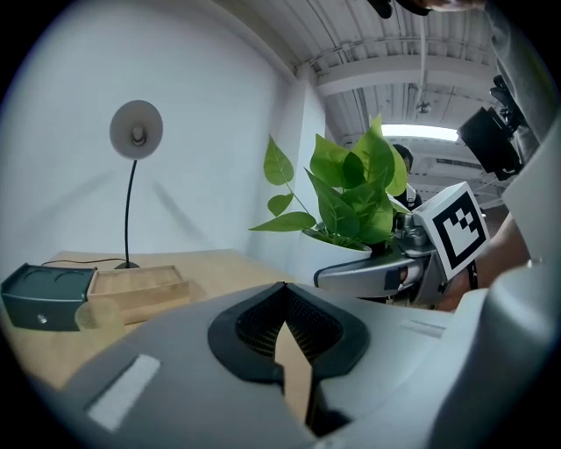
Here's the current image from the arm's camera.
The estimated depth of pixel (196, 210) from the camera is 66.2 cm.
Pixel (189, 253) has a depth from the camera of 61.8 cm.
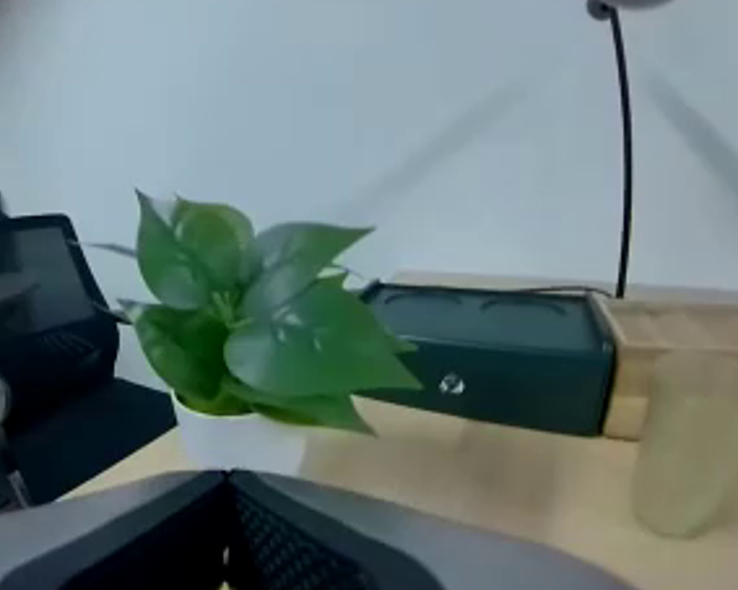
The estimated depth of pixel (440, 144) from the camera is 76.6 cm.
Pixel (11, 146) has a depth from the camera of 135.4 cm.
